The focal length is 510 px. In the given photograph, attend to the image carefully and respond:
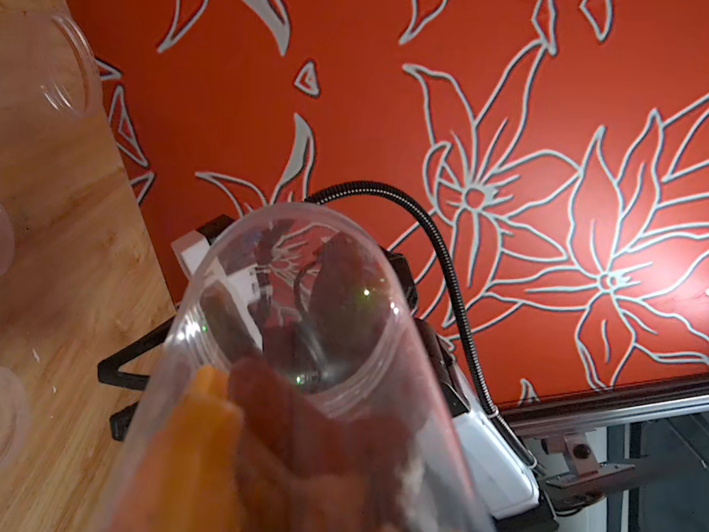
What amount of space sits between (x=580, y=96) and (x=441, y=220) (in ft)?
0.754

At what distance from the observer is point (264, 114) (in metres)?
0.697

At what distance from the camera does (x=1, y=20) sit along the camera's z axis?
412 millimetres

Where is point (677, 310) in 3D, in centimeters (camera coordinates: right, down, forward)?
(48.6, 6.5, 86.5)

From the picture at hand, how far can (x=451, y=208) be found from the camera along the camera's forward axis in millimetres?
771

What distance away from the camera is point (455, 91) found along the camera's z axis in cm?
70.7

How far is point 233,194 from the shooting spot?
2.423 ft

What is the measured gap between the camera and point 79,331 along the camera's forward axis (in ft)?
1.464

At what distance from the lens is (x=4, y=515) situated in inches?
12.37

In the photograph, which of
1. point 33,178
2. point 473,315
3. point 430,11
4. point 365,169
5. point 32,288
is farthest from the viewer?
point 473,315

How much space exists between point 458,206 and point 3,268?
597 millimetres

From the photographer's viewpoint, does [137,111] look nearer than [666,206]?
Yes

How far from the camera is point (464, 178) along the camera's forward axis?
29.77 inches

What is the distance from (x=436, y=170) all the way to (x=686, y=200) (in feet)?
1.149

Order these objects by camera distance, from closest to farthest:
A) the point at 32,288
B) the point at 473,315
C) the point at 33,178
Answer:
1. the point at 32,288
2. the point at 33,178
3. the point at 473,315

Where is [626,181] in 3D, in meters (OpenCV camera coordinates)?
(0.371, -0.110, 0.774)

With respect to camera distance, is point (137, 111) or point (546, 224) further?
point (546, 224)

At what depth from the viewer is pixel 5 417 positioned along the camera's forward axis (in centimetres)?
33.2

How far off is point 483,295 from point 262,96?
0.442 meters

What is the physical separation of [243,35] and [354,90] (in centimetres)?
16.3

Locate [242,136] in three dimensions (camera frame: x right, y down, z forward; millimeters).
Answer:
(-162, -173, 705)

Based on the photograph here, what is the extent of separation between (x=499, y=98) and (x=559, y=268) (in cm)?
26.5

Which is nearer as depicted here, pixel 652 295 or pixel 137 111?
pixel 137 111
